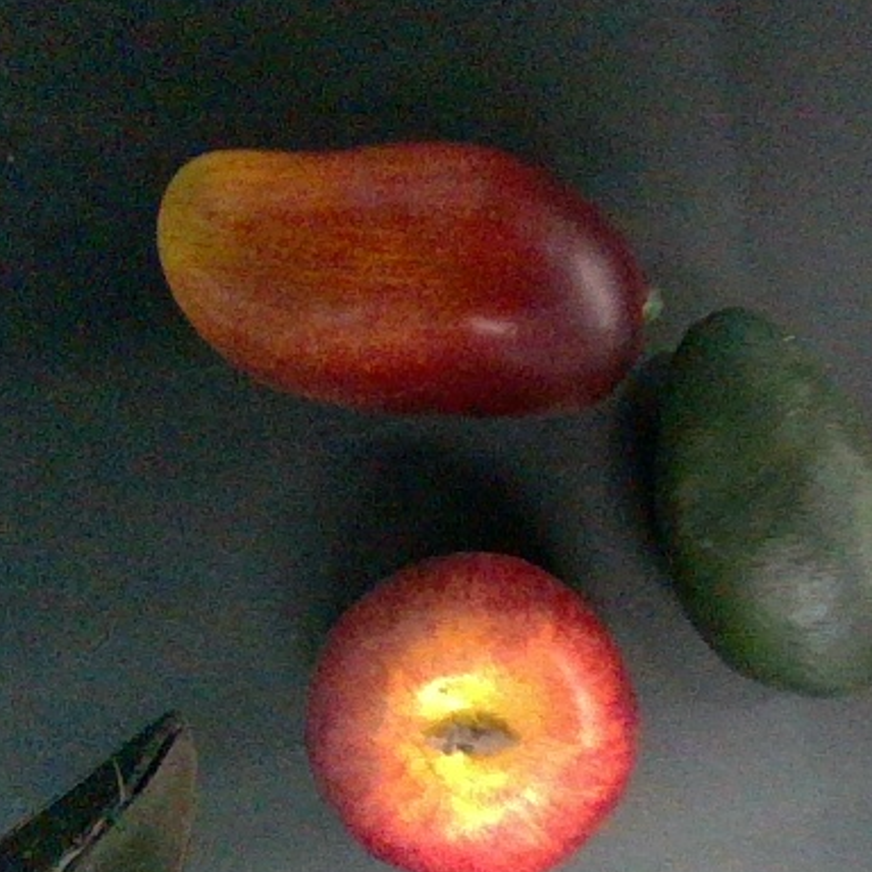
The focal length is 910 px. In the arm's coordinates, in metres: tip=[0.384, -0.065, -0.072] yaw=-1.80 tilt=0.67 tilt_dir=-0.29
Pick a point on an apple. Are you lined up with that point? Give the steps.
Apple: at (473, 720)
Where the gripper would land if it went straight down: (508, 721)
Error right in the image ~ -0.007 m
Error up in the image ~ -0.001 m
Image right, in the arm's axes = (cos(yaw), sin(yaw)) = (cos(-1.80), sin(-1.80)) = (-0.227, -0.974)
Image up, in the arm's axes = (-sin(yaw), cos(yaw)) = (0.974, -0.227)
Move = error right * image right + error up * image up = -0.007 * (-0.227, -0.974) + (-0.001) * (0.974, -0.227) = (0.001, 0.007) m
New position = tip + move = (0.384, -0.065) + (0.001, 0.007) = (0.385, -0.058) m
Length of the move = sqrt(0.001**2 + 0.007**2) = 0.007 m
Lined up (within 0.02 m)? 0.007 < 0.02, so yes
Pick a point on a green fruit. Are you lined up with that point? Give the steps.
Green fruit: at (780, 500)
Where the gripper would land if it went straight down: (508, 721)
Error right in the image ~ 0.060 m
Error up in the image ~ 0.048 m
Image right, in the arm's axes = (cos(yaw), sin(yaw)) = (cos(-1.80), sin(-1.80)) = (-0.227, -0.974)
Image up, in the arm's axes = (-sin(yaw), cos(yaw)) = (0.974, -0.227)
Move = error right * image right + error up * image up = 0.060 * (-0.227, -0.974) + 0.048 * (0.974, -0.227) = (0.033, -0.069) m
New position = tip + move = (0.384, -0.065) + (0.033, -0.069) = (0.417, -0.134) m
Length of the move = sqrt(0.033**2 + (-0.069)**2) = 0.076 m
Lined up (within 0.02 m)? 0.076 >= 0.02, so no
